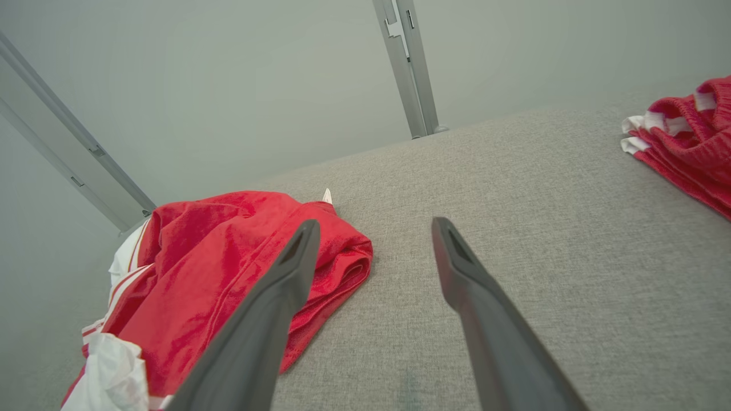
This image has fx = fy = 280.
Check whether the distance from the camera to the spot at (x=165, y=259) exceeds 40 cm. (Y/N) N
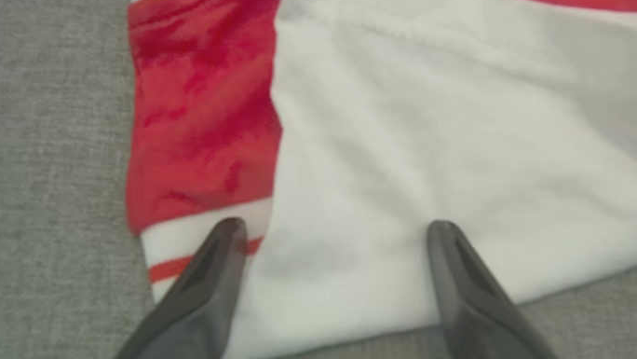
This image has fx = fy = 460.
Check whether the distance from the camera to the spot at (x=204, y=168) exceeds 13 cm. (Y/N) N
